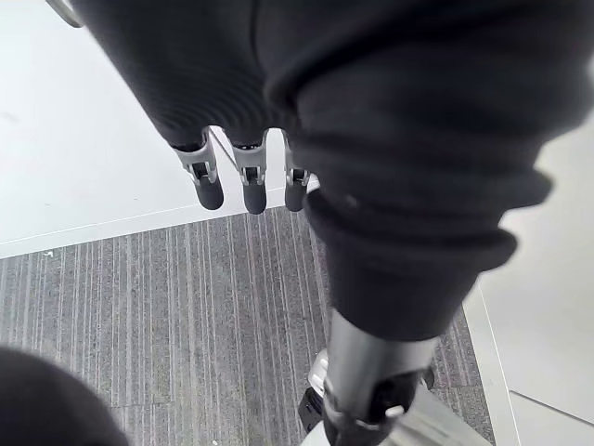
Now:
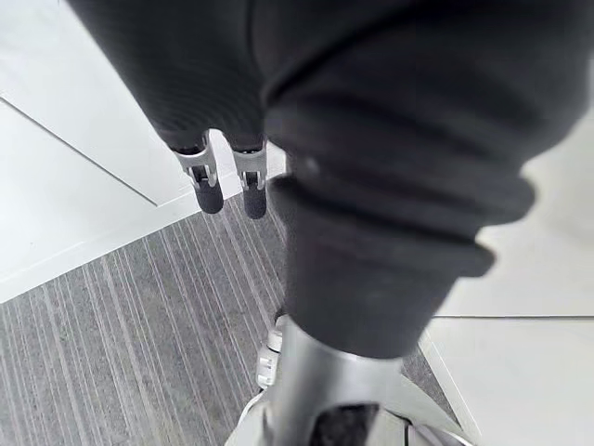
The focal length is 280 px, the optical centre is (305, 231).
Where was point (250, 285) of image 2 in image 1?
[319, 293]
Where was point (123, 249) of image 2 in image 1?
[207, 222]
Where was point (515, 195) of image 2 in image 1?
on the gripper
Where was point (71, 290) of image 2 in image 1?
[152, 248]
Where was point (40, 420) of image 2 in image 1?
[95, 358]
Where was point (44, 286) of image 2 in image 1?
[128, 237]
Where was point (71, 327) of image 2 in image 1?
[143, 282]
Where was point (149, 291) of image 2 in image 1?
[221, 270]
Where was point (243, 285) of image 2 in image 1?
[311, 291]
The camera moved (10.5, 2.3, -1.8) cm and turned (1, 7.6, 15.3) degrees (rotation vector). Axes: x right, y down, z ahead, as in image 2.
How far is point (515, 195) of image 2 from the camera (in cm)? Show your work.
Same point in image 1: it moves with the camera, so can't triangulate
Estimated depth: about 6.5 cm
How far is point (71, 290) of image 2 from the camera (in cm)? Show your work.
Same point in image 1: (152, 248)
Lens distortion: small
Without the rotation = (152, 248) rotated by (-1, -7.6, -15.3) degrees = (112, 303)
Shift in x = 112 - 71 = 41 px
Pixels from centre = 112 - 305 = -193 px
Depth = (focal length * move right - pixels from centre * move ahead) / shift = (280 * 10.5 - (-193) * (-1.8)) / 41 = (2940 - 347.4) / 41 = 2592.6 / 41 = 63.2 cm
